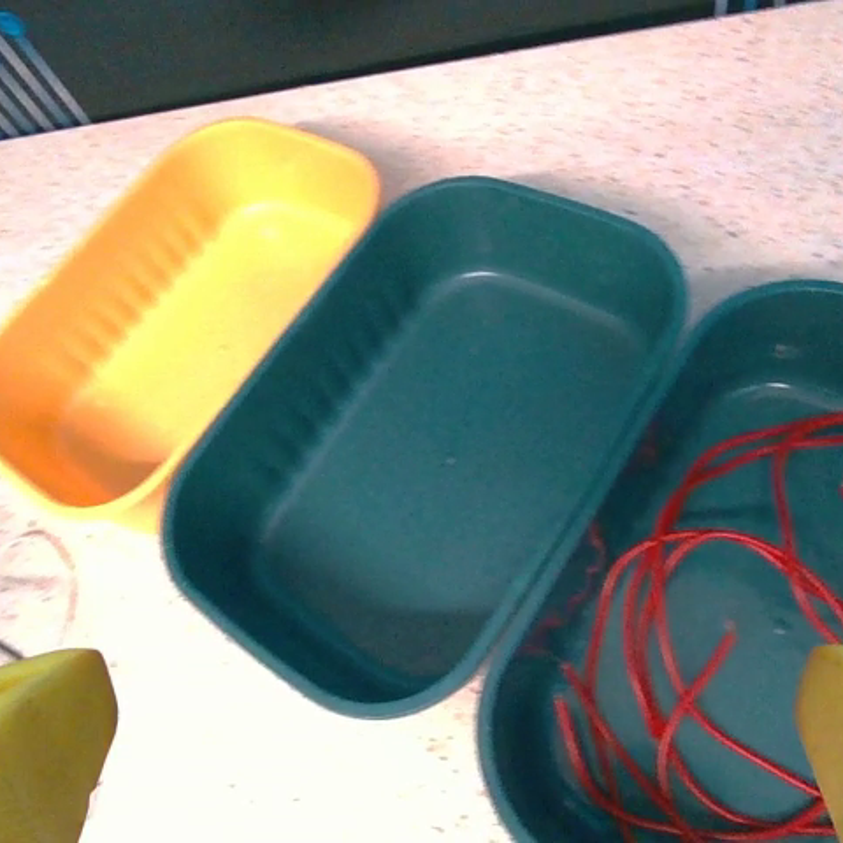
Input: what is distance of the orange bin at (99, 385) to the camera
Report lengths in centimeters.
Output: The orange bin at (99, 385) sits about 42.6 centimeters away.
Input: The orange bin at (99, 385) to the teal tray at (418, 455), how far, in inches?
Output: 8.6 inches
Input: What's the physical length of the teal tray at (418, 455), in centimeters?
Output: close to 24.3 centimeters
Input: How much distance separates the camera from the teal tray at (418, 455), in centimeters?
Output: Around 35.6 centimeters.
